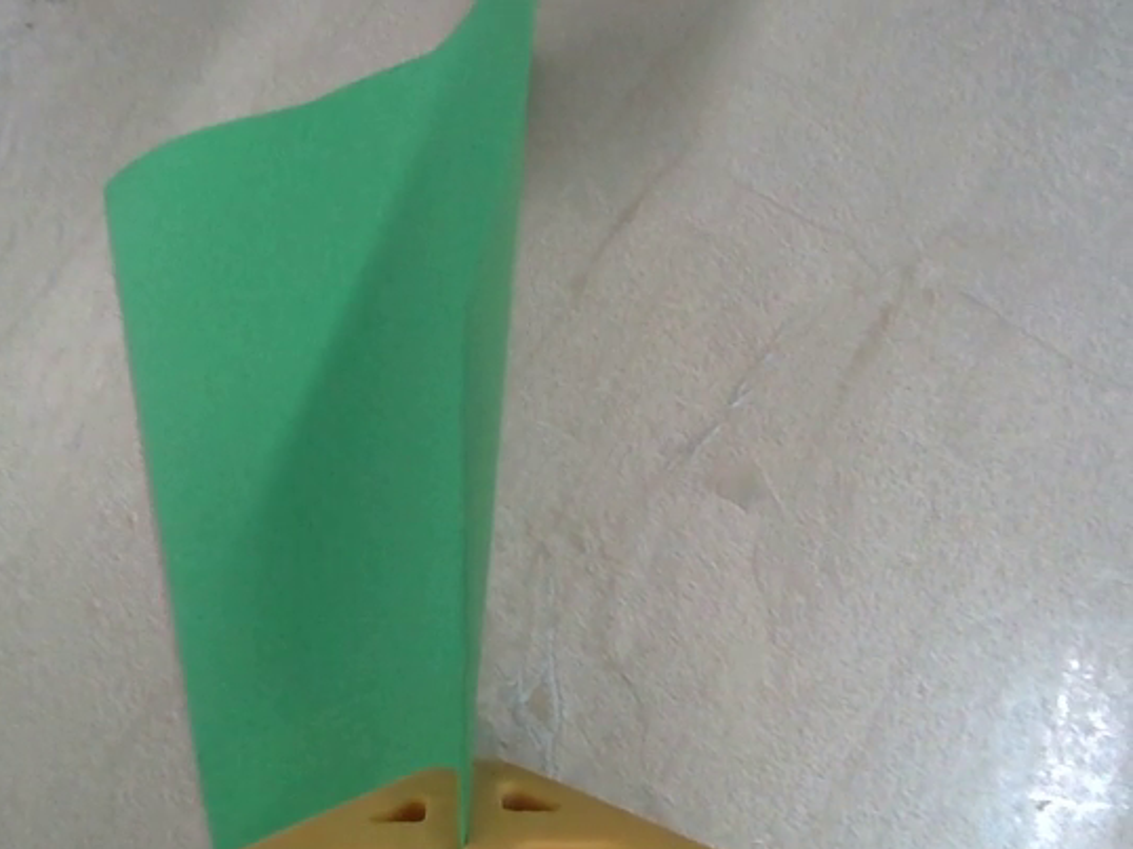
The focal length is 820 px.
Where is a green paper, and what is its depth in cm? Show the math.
Pixel: (314, 253)
Edge pixels: (137, 408), (495, 437)
Span in the image = √((495 - 137)² + (437 - 408)²) = 359 px
Actual span ≈ 6.1 cm
Distance from the camera = focal length × actual span / span in the image = 820 × 6.1 / 359 = 13.9 cm
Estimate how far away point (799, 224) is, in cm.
13.5
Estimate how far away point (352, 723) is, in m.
0.114
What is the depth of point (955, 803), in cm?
10.4
